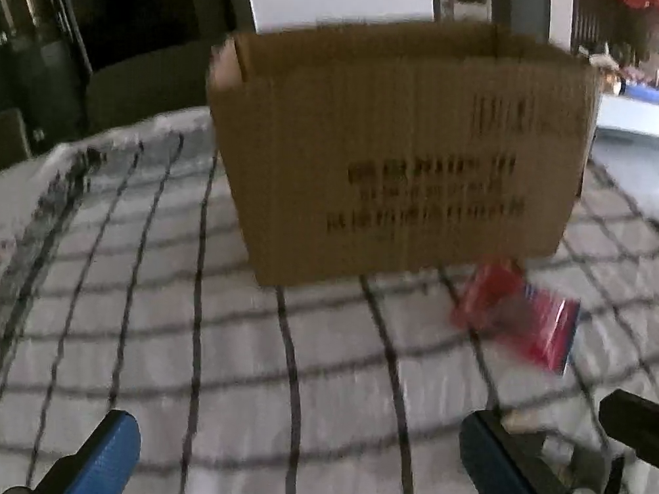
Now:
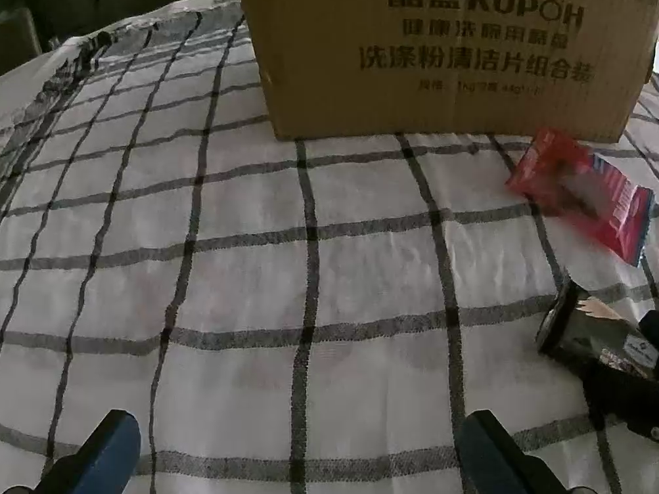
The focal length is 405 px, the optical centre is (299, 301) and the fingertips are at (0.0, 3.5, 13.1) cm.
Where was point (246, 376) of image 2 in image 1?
[250, 491]
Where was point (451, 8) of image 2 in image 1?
[400, 177]
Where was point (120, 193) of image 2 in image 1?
[129, 332]
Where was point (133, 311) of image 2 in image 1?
[153, 438]
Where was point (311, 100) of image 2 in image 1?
[287, 259]
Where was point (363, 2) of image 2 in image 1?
[327, 180]
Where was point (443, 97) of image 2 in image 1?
[397, 245]
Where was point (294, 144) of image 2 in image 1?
[275, 292]
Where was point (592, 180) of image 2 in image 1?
[523, 308]
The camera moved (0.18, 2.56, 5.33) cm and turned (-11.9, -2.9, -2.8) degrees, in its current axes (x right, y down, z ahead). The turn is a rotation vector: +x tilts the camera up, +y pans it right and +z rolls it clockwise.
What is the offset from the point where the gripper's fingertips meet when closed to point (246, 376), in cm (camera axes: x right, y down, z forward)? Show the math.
Same point in image 1: (250, 491)
Lens distortion: too large to triangulate
Depth by eye ≈ 15.4 cm
Right of the camera = (x − centre x) × depth ÷ focal length = (246 − 299) × 15.4 ÷ 405 = -2.0 cm
Down from the camera = (y − centre y) × depth ÷ focal length = (376 − 301) × 15.4 ÷ 405 = 2.9 cm
From the fingertips = (right, down, depth) − fingertips = (-2.0, 2.9, 15.4) − (0.0, 3.5, 13.1) = (-2.0, -0.6, 2.3) cm
Between the fingers? no
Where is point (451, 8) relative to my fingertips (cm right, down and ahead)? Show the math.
Same point in image 1: (400, 177)
Lens distortion: too large to triangulate
Depth by eye ≈ 14.1 cm
Right of the camera ≈ 7.0 cm
Down from the camera ≈ -13.5 cm
From the fingertips = (right, down, depth) − fingertips = (7.0, -13.5, 14.1) − (0.0, 3.5, 13.1) = (7.0, -17.0, 1.0) cm
Between the fingers? no
